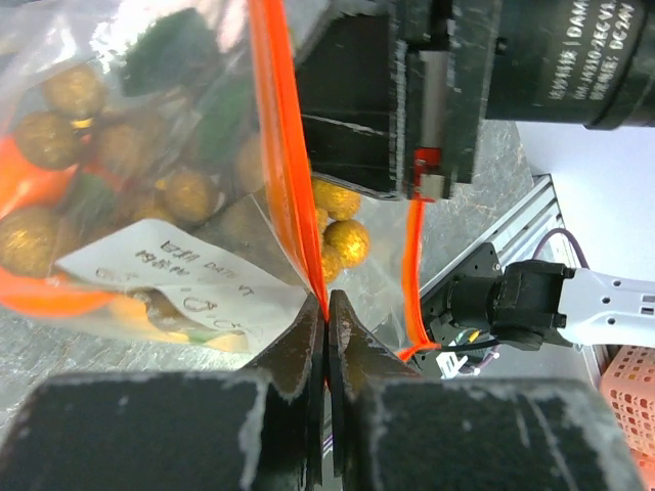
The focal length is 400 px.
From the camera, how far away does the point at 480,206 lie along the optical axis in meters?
0.55

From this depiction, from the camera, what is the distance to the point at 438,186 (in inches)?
5.08

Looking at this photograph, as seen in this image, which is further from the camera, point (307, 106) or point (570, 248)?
point (570, 248)

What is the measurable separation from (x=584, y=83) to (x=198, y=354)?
31.1cm

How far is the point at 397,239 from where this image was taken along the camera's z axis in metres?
0.46

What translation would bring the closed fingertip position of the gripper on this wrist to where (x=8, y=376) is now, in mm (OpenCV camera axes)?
(-207, 66, 105)

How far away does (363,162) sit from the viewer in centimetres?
15.3

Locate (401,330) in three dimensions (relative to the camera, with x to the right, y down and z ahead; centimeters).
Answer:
(7.7, 9.8, 45.6)

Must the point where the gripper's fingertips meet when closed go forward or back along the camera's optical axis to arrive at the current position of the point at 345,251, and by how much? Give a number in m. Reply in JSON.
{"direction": "forward", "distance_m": 0.024}

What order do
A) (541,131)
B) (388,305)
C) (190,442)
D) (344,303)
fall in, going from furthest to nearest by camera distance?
(541,131)
(388,305)
(344,303)
(190,442)

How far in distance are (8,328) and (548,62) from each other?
1.054 ft

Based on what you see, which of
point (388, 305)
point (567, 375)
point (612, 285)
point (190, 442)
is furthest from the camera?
point (567, 375)

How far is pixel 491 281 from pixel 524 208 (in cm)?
22.2

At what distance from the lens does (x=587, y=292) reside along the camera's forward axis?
0.36 metres

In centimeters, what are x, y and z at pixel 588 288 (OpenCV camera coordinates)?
(23.1, 4.0, 35.8)

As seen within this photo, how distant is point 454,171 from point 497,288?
0.35 meters

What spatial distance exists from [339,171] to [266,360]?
0.09 metres

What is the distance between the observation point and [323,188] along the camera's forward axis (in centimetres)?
17.2

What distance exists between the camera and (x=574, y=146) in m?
0.61

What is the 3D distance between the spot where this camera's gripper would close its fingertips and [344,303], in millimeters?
23

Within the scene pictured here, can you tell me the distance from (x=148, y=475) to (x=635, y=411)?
85.4 cm

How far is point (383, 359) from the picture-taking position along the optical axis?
3.27 inches

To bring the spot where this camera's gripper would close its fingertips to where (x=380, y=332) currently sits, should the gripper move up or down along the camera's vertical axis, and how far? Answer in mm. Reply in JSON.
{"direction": "down", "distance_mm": 77}

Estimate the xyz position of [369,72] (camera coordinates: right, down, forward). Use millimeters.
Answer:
(11, -55, 127)

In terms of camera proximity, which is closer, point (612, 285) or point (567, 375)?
point (612, 285)

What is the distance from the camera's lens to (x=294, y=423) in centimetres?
4.7
